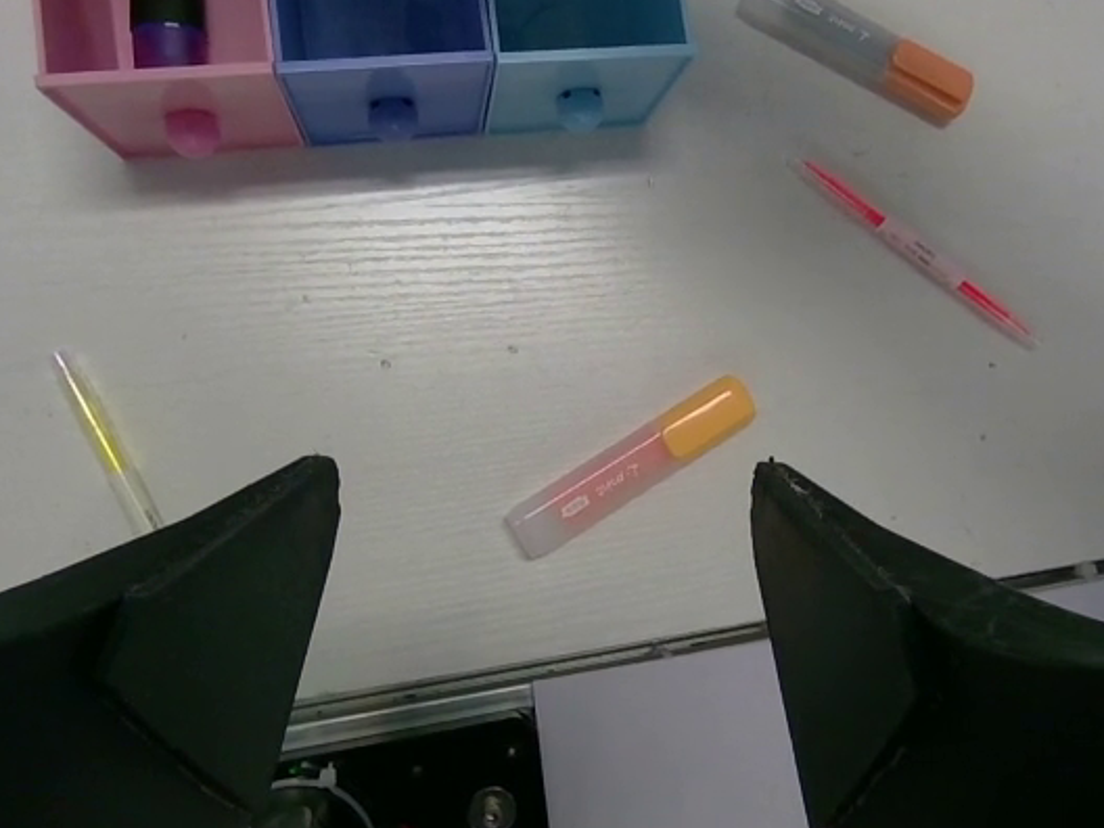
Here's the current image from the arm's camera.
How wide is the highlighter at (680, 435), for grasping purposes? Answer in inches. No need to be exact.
1 inch

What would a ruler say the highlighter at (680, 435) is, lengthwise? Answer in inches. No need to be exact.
5 inches

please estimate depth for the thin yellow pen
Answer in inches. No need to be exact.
13 inches

